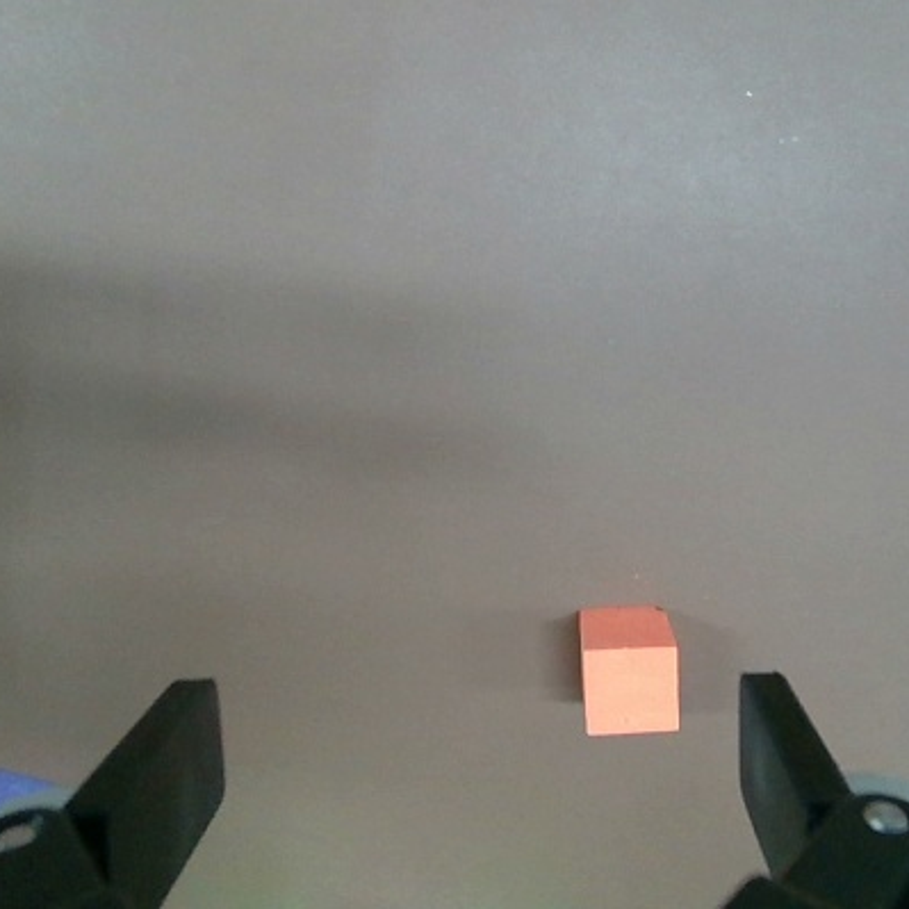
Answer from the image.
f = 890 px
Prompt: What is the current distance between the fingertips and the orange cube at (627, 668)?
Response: 42.3 centimetres.

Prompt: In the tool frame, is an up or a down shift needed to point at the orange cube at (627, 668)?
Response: Down.

